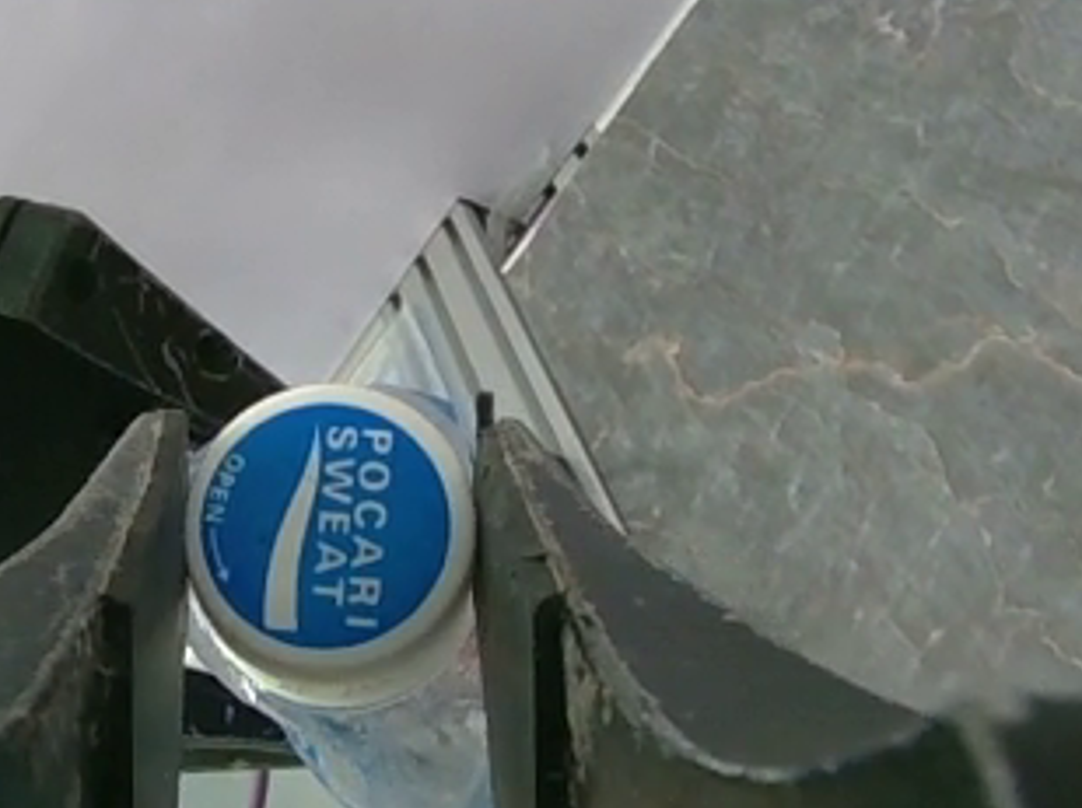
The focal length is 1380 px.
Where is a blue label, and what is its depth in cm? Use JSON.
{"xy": [327, 519], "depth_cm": 13.6}
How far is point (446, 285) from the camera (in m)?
0.795
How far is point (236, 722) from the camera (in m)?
0.250
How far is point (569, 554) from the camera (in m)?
0.104
